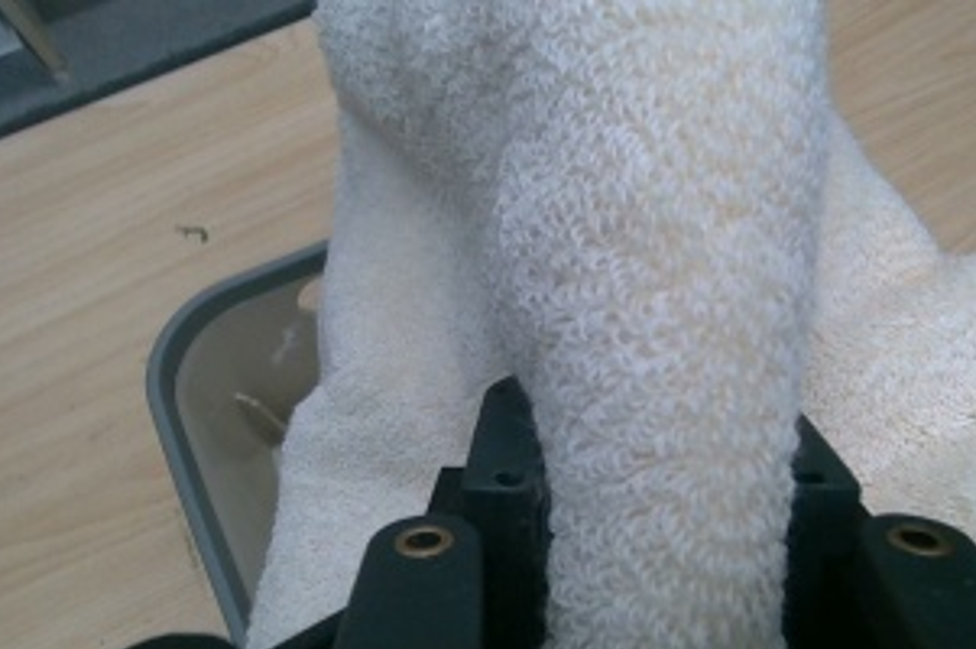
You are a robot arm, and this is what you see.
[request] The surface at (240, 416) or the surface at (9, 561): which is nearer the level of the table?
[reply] The surface at (9, 561) is lower.
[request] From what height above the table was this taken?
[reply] It's 302 millimeters up.
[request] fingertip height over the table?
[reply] I'd estimate 195 millimeters.
